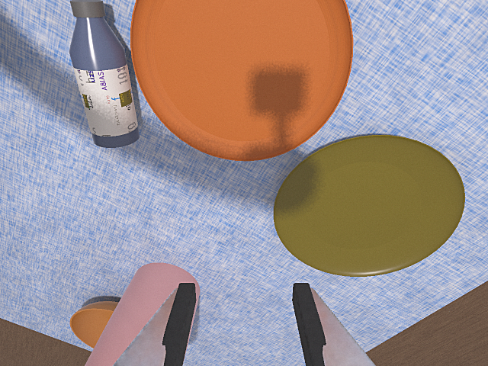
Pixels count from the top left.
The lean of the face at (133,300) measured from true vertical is 2°.
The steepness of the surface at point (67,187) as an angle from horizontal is 0°.
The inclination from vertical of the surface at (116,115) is 50°.
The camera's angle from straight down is 35°.
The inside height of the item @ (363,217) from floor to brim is 16 mm.
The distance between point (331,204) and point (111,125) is 303 mm.
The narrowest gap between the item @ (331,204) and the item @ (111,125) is 192 mm.
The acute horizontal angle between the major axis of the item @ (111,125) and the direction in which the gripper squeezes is 88°.
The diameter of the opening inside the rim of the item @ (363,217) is 244 mm.
